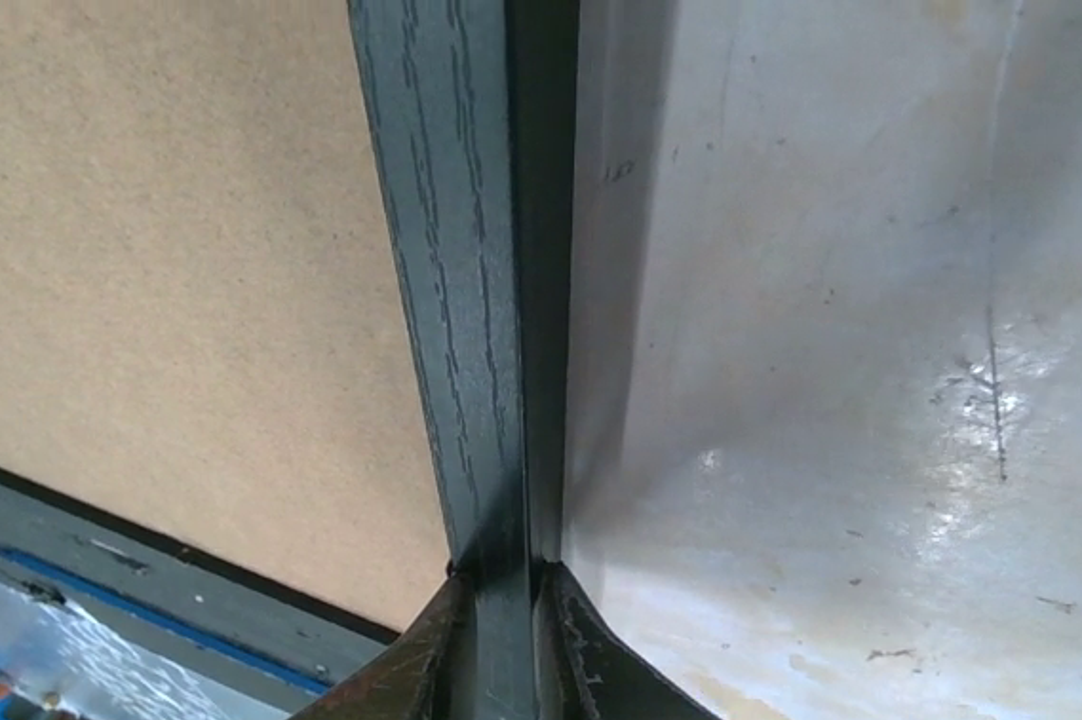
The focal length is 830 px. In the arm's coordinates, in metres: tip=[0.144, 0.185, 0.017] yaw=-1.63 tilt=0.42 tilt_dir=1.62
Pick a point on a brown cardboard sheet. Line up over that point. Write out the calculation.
Brown cardboard sheet: pixel (56, 236)
Where the gripper would land: (507, 574)
Error right in the picture: about -0.091 m
Error up in the picture: about 0.041 m
Picture right, in the arm's axes = (cos(yaw), sin(yaw)) = (cos(-1.63), sin(-1.63)) = (-0.059, -0.998)
Picture up, in the arm's axes = (-sin(yaw), cos(yaw)) = (0.998, -0.059)
Move = error right * picture right + error up * picture up = -0.091 * (-0.059, -0.998) + 0.041 * (0.998, -0.059) = (0.046, 0.088) m
Goal = tip + move = (0.144, 0.185) + (0.046, 0.088) = (0.190, 0.273) m
Length of the move = sqrt(0.046^2 + 0.088^2) = 0.099 m
Lined up before the move (within 0.02 m)? 0.099 >= 0.02, so no
